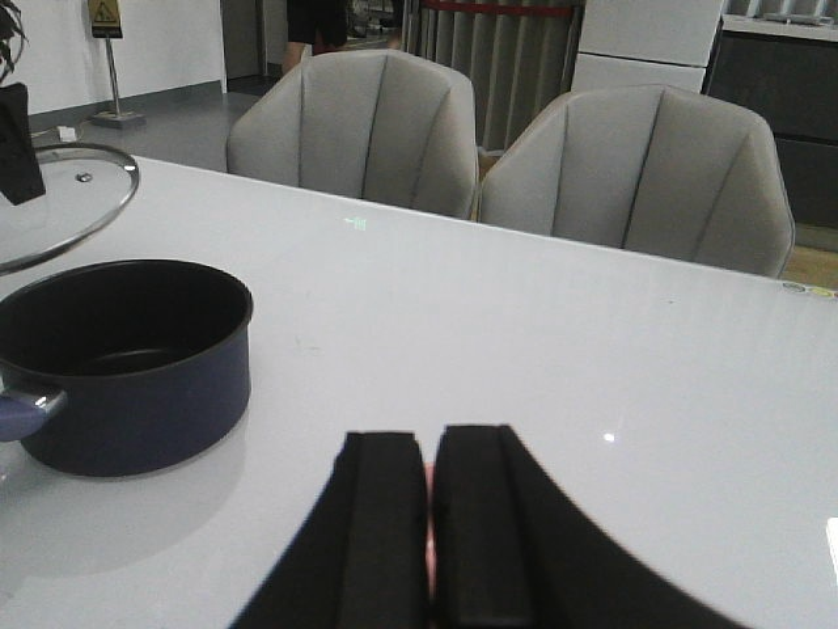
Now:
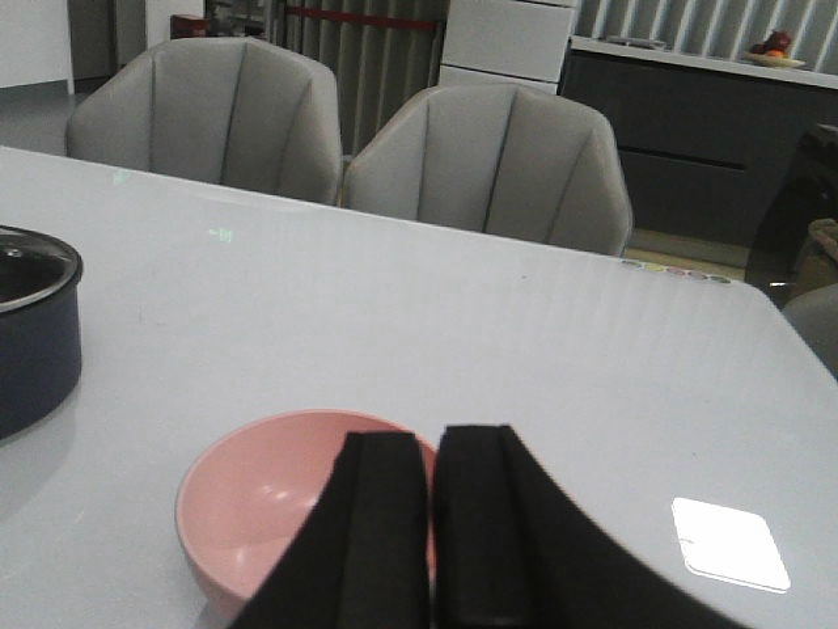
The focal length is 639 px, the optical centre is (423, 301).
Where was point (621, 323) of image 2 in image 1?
[780, 359]
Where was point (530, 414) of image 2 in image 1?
[678, 465]
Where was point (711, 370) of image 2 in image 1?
out of view
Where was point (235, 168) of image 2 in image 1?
[375, 179]
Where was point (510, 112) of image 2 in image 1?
[655, 115]
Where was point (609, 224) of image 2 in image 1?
[766, 240]
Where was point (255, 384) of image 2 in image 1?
[400, 416]
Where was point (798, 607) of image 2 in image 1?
out of view
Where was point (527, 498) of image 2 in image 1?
on the gripper
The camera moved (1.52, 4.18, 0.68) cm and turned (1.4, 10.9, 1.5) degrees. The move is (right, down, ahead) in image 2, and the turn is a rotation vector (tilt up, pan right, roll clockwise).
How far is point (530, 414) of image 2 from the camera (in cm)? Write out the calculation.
In image 1: (678, 465)
Lens distortion: small
Corrected for the turn = (678, 465) rotated by (-1.4, -10.9, -1.5) degrees = (551, 467)
Disparity in y = 467 - 414 = 53 px
Pixels from centre = 467 - 301 = 166 px
Depth = (focal length * move down - pixels from centre * move ahead) / disparity = (639 * 4.18 - 166 * 0.68) / 53 = (2671.02 - 112.88) / 53 = 2558.14 / 53 = 48.3 cm
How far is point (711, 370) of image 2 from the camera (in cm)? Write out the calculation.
In image 1: out of view, so can't triangulate
Depth ≈ 59.1 cm
